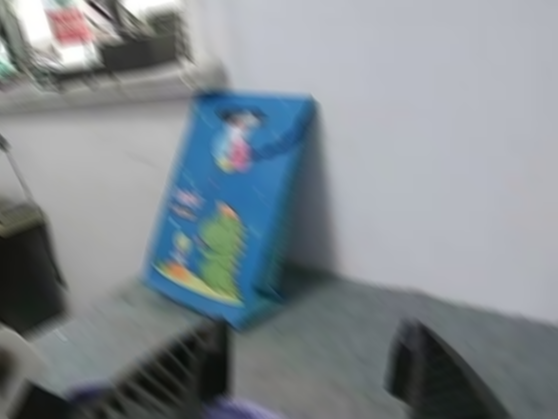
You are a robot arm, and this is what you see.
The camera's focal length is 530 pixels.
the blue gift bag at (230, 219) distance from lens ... 572 millimetres
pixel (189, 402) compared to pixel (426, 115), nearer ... Pixel (189, 402)
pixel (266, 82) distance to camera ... 571 millimetres
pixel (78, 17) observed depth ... 702 millimetres
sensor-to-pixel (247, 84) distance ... 589 millimetres
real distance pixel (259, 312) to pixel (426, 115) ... 256 millimetres
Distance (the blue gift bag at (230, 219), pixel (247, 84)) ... 153 millimetres
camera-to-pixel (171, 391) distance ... 96 millimetres
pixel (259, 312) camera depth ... 551 millimetres
